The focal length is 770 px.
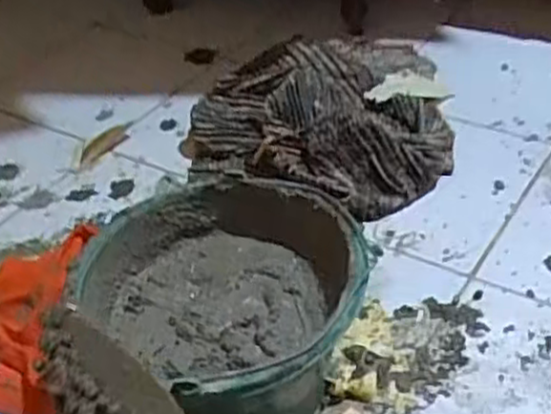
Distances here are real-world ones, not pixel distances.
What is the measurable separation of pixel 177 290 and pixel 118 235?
7.8cm

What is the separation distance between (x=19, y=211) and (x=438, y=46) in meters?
0.72

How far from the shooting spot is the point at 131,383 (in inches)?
20.47

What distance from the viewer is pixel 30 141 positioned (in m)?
1.23

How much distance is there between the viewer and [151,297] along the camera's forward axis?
76.7 centimetres

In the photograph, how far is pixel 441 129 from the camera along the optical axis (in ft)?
3.43

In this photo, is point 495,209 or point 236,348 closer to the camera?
point 236,348

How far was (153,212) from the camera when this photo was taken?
0.80 meters

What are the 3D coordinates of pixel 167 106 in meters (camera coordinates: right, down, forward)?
(-0.170, -0.159, 1.249)

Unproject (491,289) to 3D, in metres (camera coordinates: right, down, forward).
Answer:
(0.251, 0.096, 0.871)

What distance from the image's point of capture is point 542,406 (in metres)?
0.75

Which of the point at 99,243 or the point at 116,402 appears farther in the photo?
the point at 99,243

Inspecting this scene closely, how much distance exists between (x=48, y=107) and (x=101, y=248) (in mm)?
612

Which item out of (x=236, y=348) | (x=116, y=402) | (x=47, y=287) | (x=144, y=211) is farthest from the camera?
(x=47, y=287)

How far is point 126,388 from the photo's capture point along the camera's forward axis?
0.52m

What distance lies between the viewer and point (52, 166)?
3.850ft

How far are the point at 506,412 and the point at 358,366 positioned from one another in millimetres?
160

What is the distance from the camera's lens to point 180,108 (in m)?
1.23

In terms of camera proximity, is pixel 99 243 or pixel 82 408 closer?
pixel 82 408

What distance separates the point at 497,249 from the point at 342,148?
0.25 metres

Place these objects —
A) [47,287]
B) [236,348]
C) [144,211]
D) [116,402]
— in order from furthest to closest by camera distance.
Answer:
[47,287] > [144,211] > [236,348] > [116,402]

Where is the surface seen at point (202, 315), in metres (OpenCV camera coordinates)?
(-0.068, 0.102, 0.725)

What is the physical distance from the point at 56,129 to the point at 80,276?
1.947 feet
